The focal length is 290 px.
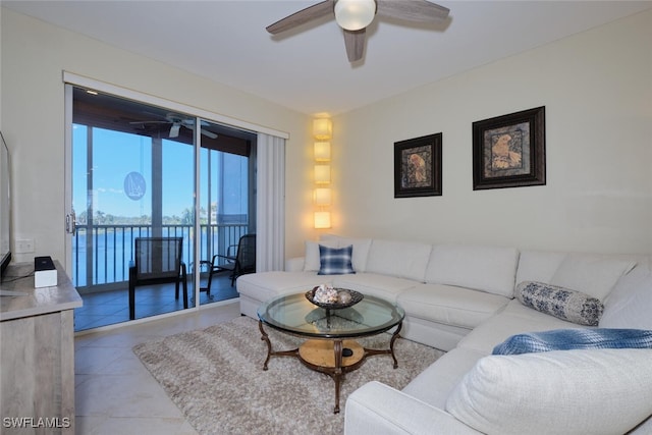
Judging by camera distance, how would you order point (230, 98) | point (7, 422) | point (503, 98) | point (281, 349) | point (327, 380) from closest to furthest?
point (7, 422), point (327, 380), point (281, 349), point (503, 98), point (230, 98)

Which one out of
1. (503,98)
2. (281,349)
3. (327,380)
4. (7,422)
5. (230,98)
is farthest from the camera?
(230,98)

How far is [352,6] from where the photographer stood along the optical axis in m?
1.63

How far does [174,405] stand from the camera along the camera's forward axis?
1687 mm

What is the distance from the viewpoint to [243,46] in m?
2.69

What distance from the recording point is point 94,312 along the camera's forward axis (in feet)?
9.70

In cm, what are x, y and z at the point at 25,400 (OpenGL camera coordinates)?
(-119, -73, -117)

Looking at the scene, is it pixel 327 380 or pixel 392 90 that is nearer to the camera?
pixel 327 380

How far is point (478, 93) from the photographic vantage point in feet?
9.87

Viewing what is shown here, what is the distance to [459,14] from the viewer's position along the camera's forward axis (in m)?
2.24

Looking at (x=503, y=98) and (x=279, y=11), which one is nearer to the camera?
(x=279, y=11)

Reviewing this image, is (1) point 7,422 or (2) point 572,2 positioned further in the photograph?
(2) point 572,2

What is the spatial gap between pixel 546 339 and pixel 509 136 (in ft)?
8.37

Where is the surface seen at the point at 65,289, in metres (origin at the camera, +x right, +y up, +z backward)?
(-1.28, -0.36, -1.45)

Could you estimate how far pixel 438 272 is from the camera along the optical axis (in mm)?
2805

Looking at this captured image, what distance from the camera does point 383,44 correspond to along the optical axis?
2611 mm

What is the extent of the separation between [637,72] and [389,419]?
3049 mm

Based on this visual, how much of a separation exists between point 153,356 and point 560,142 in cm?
375

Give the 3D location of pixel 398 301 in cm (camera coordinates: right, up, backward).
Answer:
(61, -70, -248)

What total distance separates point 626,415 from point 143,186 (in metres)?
3.60

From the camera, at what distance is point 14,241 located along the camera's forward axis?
2275 millimetres

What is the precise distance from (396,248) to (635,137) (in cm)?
209

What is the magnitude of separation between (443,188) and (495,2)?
1.70 meters
